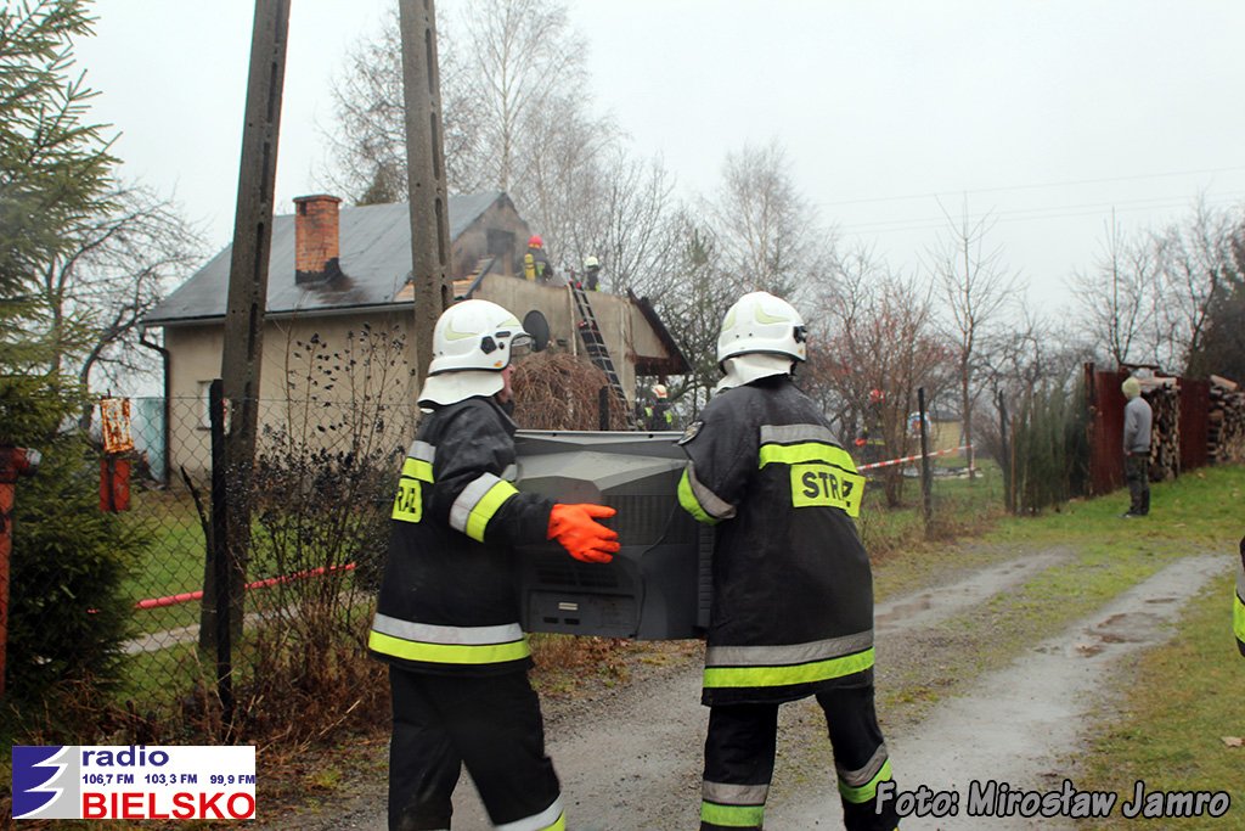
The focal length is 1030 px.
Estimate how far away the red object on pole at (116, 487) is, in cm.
506.6
